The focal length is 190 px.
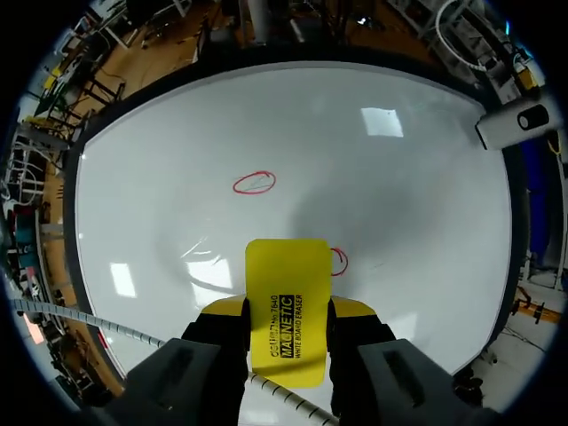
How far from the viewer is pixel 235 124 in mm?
179

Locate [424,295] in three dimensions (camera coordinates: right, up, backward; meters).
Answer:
(0.170, -0.099, -0.173)

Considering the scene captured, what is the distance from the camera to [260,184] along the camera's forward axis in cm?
17.7

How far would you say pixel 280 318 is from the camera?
0.297 ft

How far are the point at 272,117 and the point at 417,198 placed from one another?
18.4cm

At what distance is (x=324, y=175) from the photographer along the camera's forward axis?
0.580 ft

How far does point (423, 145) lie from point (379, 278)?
0.561ft

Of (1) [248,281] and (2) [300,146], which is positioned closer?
(1) [248,281]

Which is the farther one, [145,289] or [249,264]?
[145,289]

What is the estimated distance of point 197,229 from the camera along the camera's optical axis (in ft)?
0.581

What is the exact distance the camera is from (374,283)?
0.174 meters

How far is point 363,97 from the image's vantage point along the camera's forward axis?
0.583 ft

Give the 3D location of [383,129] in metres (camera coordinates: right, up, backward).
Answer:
(0.109, 0.101, -0.177)

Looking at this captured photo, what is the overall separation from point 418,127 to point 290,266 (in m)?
0.232

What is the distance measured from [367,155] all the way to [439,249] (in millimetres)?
148

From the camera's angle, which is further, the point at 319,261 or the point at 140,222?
the point at 140,222

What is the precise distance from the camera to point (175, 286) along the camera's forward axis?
17.6cm

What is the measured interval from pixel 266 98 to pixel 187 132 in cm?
9.9

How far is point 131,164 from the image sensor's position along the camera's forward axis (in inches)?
7.07

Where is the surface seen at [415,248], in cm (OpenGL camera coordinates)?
(14.4, -3.6, -17.4)

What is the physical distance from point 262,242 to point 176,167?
15.5 cm
